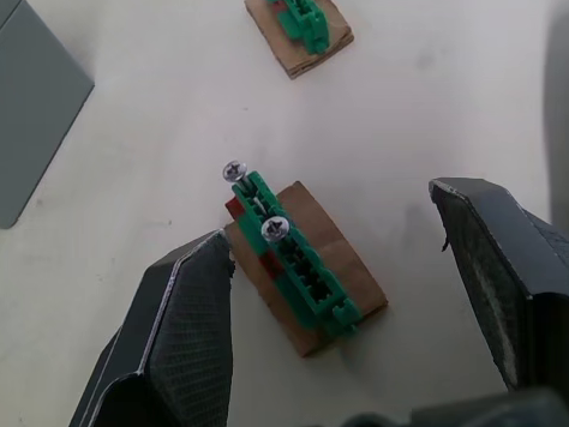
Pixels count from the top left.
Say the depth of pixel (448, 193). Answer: About 3.5 in.
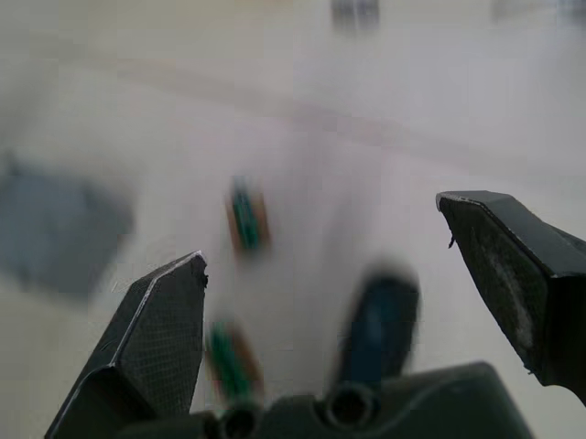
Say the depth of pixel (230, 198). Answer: About 11.1 in.
